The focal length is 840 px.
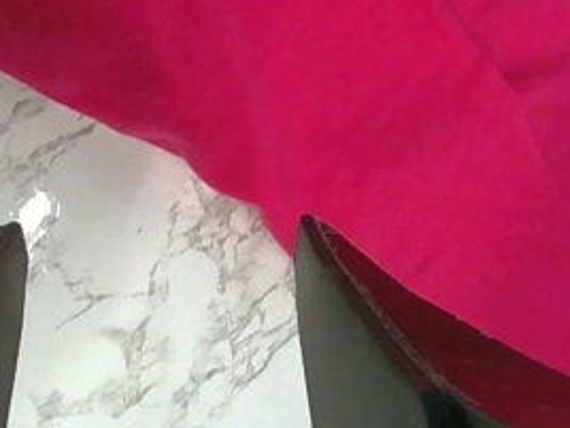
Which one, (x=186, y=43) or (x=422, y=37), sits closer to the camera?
(x=186, y=43)

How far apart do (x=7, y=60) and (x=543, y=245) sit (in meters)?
0.289

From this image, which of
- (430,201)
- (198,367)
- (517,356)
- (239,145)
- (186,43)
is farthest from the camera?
(430,201)

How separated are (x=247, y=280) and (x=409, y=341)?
0.158 m

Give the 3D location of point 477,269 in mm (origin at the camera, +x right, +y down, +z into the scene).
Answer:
(76, 21, 353)

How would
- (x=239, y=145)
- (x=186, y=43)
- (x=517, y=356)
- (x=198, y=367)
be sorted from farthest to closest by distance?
(x=198, y=367) → (x=239, y=145) → (x=186, y=43) → (x=517, y=356)

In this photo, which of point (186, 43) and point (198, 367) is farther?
point (198, 367)

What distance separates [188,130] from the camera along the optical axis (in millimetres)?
206

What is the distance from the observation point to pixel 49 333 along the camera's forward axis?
20.2cm

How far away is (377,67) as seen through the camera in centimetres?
26.0

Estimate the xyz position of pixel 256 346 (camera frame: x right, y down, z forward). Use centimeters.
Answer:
(-1.0, 4.1, 26.7)

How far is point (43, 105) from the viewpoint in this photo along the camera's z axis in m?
0.179

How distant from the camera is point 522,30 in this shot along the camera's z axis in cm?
32.0

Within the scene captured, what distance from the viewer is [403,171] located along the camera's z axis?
11.38 inches

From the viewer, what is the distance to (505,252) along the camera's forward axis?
1.205ft

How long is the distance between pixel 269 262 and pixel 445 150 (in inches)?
3.41

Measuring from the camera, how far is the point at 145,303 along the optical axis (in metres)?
0.224

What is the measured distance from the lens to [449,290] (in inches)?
13.40

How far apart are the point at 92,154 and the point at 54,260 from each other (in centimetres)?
2.7

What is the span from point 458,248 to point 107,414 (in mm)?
162

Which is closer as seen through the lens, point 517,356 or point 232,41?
point 517,356

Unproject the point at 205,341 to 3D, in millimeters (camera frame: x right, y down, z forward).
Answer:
(-24, 37, 247)

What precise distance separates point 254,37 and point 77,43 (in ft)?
0.184
